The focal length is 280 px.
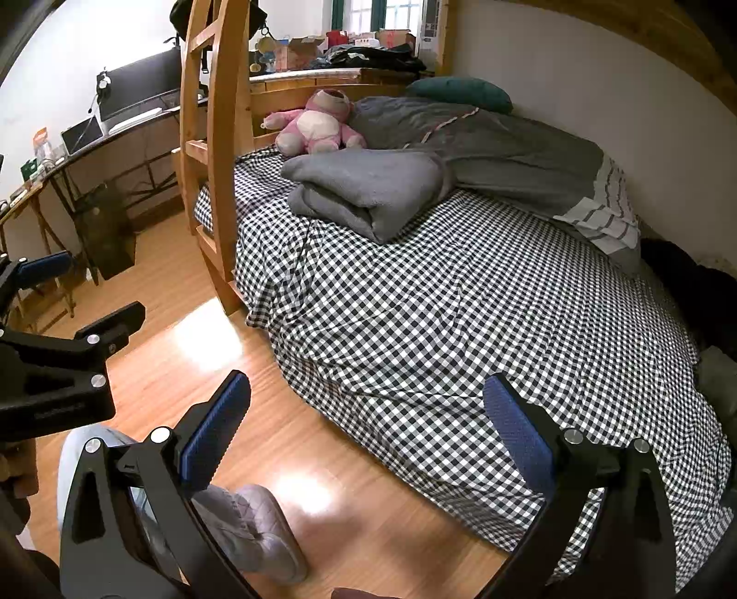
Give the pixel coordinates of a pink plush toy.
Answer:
[318, 125]

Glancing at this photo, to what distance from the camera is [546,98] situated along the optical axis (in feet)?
2.828

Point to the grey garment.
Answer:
[369, 189]

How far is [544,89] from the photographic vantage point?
835 millimetres

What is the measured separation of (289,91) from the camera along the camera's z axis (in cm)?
67.1

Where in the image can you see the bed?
(461, 323)
